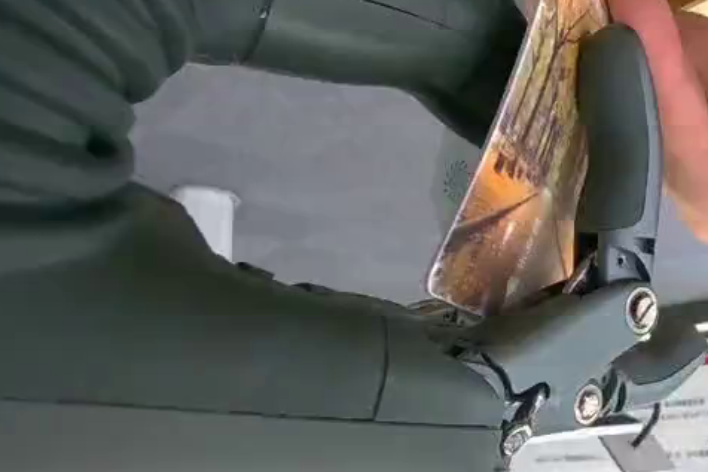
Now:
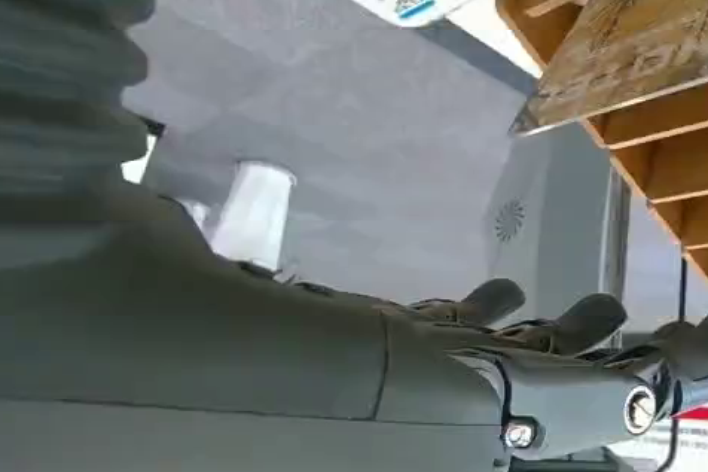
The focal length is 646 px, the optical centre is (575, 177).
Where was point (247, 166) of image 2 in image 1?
[185, 190]
